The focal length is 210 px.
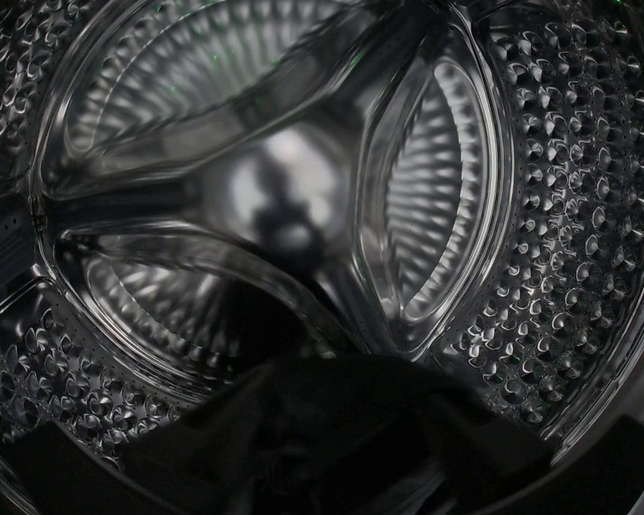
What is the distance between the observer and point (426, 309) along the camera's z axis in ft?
0.759

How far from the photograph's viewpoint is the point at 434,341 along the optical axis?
0.782 ft

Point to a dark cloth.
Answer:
(335, 431)

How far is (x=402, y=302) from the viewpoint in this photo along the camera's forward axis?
0.212m

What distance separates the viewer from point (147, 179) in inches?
4.39

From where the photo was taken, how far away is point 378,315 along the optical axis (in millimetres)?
204
